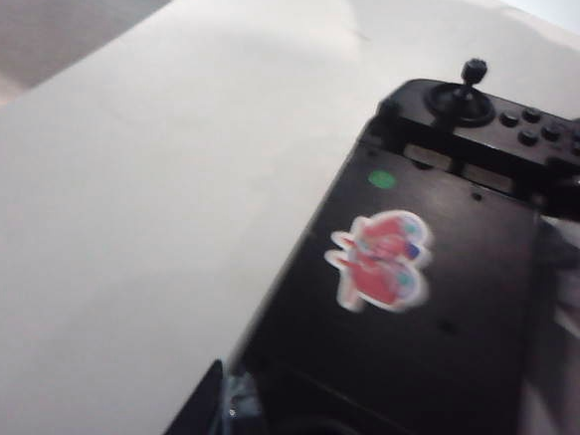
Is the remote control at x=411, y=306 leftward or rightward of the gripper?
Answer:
Right.
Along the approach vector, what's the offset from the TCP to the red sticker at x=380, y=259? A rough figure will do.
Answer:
Approximately 7 cm.
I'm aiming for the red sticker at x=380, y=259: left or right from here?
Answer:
Right.
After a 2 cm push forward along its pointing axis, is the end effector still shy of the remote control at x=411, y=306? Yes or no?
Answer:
Yes.
